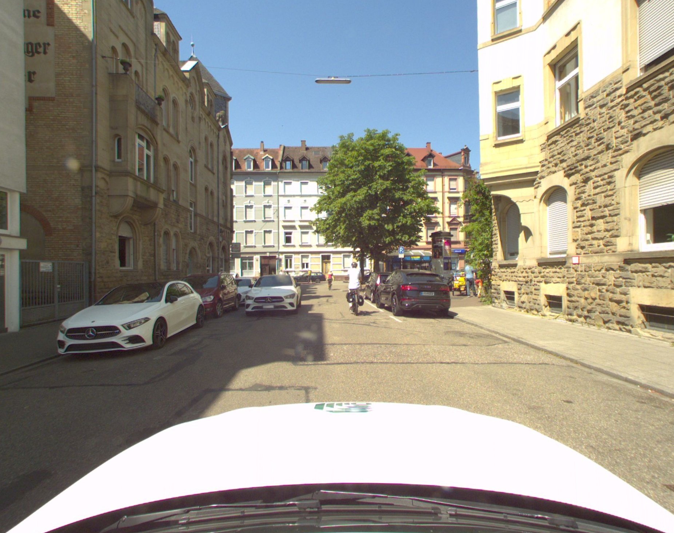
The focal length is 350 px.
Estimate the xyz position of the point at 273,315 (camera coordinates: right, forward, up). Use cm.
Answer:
(-224, 1233, -170)

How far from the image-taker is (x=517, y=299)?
1229 cm

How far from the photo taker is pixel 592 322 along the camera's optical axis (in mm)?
8841

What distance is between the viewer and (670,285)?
685 cm

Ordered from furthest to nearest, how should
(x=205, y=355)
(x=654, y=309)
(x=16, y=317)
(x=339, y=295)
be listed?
(x=339, y=295) → (x=16, y=317) → (x=654, y=309) → (x=205, y=355)

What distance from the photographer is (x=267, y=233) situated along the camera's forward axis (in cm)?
5059

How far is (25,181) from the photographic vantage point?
9.76 meters

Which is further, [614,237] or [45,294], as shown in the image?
[45,294]

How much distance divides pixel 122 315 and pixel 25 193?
5.97 metres

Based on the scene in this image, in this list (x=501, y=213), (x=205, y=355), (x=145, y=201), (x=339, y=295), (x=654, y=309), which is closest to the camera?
(x=205, y=355)

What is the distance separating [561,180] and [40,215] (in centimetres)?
1730

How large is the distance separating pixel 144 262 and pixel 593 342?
17.0 m

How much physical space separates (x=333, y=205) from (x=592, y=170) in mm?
15705

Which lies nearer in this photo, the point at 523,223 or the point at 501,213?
the point at 523,223

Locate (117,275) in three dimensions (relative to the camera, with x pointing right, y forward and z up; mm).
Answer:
(-8796, 14155, -358)

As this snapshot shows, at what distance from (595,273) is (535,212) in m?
3.21

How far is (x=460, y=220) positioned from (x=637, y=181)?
45433 mm

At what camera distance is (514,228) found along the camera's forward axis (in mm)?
12912

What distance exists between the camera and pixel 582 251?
9246 millimetres

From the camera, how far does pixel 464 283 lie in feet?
62.3

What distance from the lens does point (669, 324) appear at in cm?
706

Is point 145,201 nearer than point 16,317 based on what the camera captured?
No

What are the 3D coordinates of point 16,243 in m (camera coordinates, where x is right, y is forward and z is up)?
(-8.53, 9.41, 0.60)
